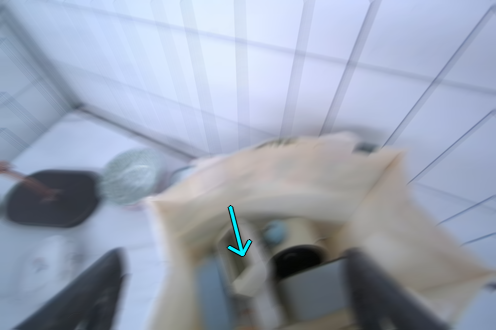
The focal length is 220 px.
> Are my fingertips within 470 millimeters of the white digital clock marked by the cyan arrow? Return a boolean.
true
